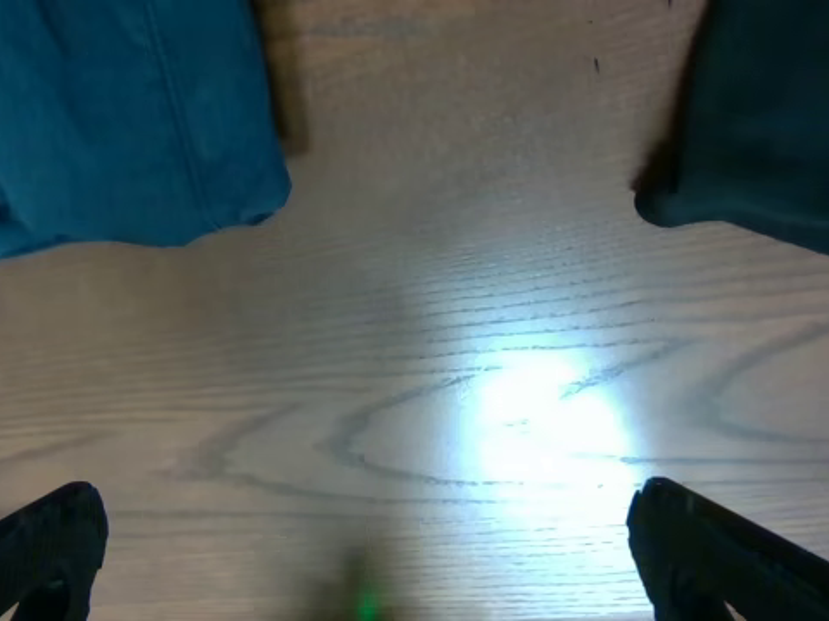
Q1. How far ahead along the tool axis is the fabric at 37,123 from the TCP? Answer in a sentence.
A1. Projected onto the approach axis, the distance from the fingertips to the fabric at 37,123 comes to 15.5 centimetres.

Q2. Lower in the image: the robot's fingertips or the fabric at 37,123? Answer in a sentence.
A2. The robot's fingertips are lower in the image.

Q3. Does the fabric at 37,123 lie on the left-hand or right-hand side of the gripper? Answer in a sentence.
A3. From the hand's current position, the fabric at 37,123 is to the left.

